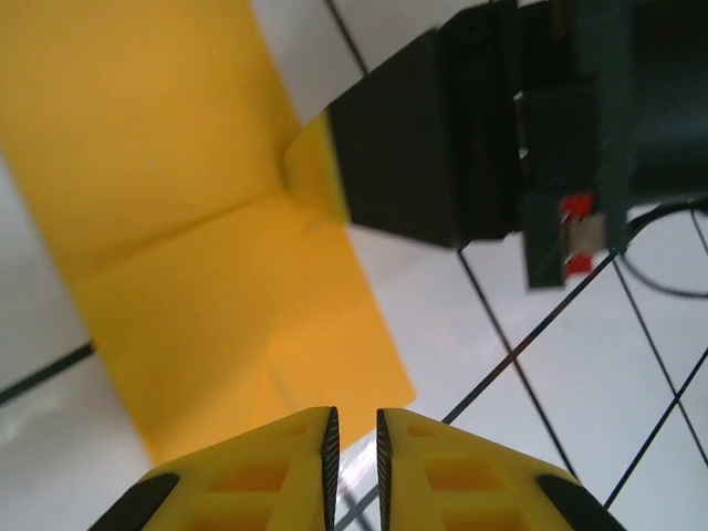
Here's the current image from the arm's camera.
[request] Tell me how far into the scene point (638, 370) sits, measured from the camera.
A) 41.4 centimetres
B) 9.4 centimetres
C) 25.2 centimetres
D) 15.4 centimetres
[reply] C) 25.2 centimetres
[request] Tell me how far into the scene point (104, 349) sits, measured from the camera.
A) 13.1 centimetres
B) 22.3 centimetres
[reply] A) 13.1 centimetres
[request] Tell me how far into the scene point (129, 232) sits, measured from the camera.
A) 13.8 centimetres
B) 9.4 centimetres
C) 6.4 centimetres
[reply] A) 13.8 centimetres
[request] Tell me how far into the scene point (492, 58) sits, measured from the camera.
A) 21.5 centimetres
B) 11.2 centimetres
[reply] B) 11.2 centimetres
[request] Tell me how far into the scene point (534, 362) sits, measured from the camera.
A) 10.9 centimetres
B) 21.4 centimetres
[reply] B) 21.4 centimetres
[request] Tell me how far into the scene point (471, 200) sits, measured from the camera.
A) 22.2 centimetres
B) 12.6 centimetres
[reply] B) 12.6 centimetres
